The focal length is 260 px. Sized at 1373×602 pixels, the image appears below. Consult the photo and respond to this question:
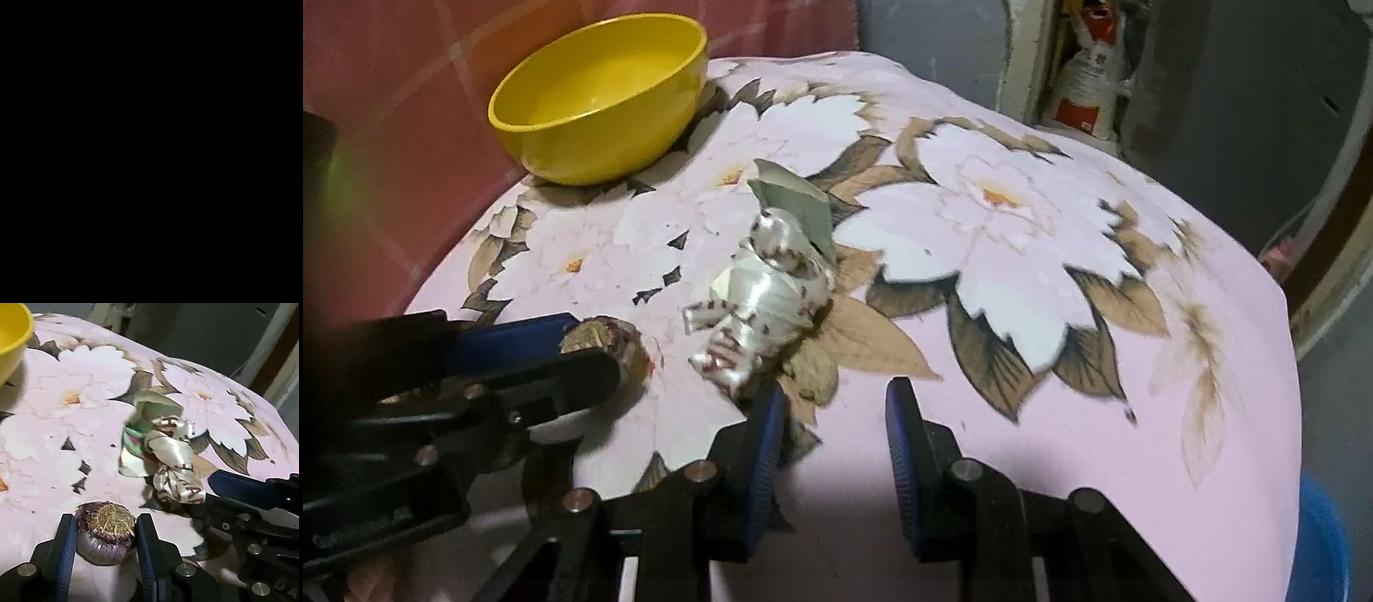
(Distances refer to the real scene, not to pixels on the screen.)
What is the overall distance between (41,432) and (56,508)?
0.187ft

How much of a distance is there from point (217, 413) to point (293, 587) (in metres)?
0.169

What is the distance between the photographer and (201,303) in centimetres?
91.3

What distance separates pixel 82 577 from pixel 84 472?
68 millimetres

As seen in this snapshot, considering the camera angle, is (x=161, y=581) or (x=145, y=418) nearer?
(x=161, y=581)

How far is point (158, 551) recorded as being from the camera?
0.304ft

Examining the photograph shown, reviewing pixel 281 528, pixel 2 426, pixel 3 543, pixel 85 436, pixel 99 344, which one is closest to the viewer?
pixel 3 543

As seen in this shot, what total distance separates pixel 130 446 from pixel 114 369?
0.075 m

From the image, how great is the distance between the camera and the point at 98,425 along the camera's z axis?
179mm

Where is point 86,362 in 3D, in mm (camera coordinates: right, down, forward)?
(-51, -77, 202)

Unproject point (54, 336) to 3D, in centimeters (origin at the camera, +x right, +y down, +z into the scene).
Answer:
(-8.5, -11.1, 20.9)

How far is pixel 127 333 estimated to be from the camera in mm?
1424

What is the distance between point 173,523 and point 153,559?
0.228ft

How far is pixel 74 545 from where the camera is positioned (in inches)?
4.15

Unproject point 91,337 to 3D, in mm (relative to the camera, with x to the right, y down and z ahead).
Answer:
(-53, -113, 227)

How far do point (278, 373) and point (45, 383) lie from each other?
0.939 m

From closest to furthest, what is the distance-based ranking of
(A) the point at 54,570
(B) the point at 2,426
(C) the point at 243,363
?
(A) the point at 54,570 < (B) the point at 2,426 < (C) the point at 243,363

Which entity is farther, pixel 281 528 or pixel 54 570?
pixel 281 528

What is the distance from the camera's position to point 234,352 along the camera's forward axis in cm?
114.1

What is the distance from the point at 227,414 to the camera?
234 millimetres

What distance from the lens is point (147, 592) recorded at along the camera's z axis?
8.0 cm

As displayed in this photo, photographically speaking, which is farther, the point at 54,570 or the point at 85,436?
the point at 85,436

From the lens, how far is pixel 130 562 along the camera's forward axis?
0.122m
